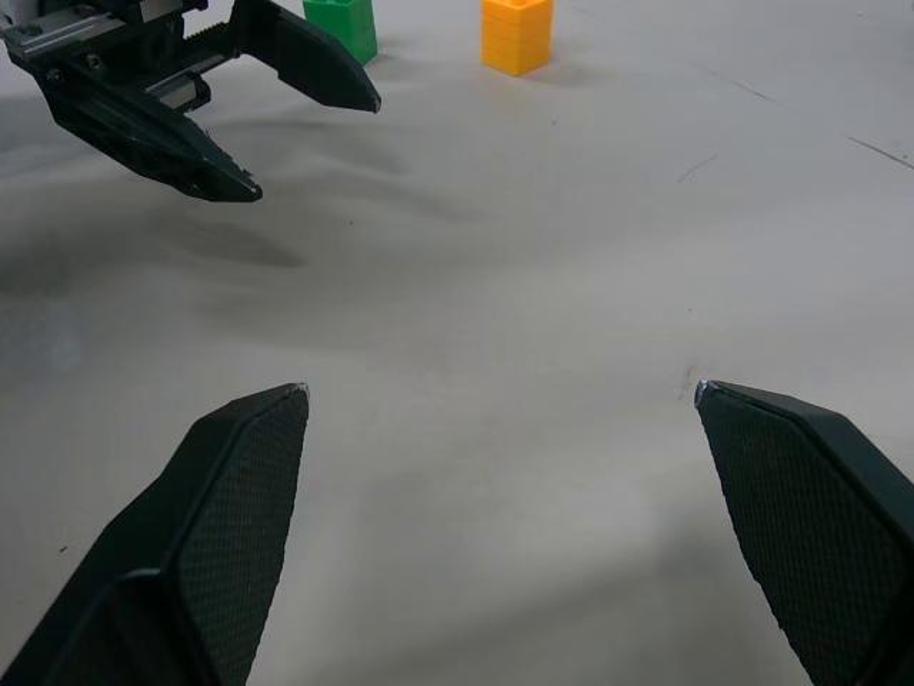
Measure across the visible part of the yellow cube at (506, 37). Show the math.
Physical span ≈ 4.3 cm
Opposite edges: (481, 37), (550, 37)
Span in the image = 550 − 481 = 69 px
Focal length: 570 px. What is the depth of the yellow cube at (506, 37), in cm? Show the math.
Depth = focal length × physical span ÷ span in the image = 570 × 4.3 ÷ 69 = 35.5 cm
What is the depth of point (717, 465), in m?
0.10
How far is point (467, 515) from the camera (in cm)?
14.7
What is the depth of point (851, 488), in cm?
6.4
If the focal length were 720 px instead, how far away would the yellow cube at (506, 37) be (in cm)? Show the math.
Depth = focal length × physical span ÷ span in the image = 720 × 4.3 ÷ 69 = 44.9 cm
